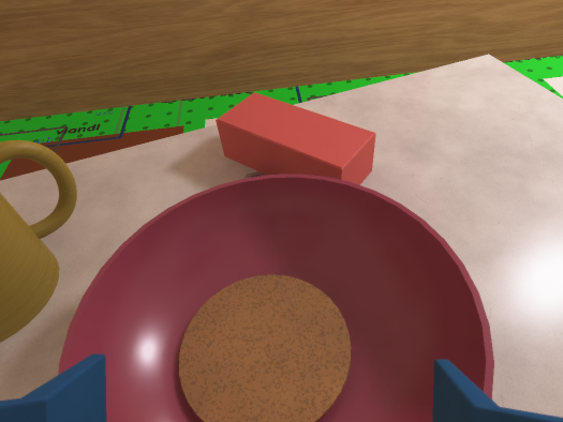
Q1. Which is farther away in this picture, the coaster located at (265, 359) or the bowl located at (313, 243)?
A1. the bowl

Q2. Is the mug located at (2, 247) further back in the scene than pixel (453, 48)? (yes/no)
A2. no

Q3. If I drew a straight line from the bowl located at (313, 243) to the coaster located at (265, 359), how long would it be in metres?
A3. roughly 0.073m

Q4. Relative to the camera, is pixel (228, 18) farther off than the block located at (295, 140)? (yes/no)
A4. yes

Q5. need distance pixel (279, 318) to pixel (530, 73)
Give it in metres.
A5. roughly 0.354m

Q6. Checking: how far is pixel (488, 364) from my camera right now in metres?
A6. roughly 0.144m

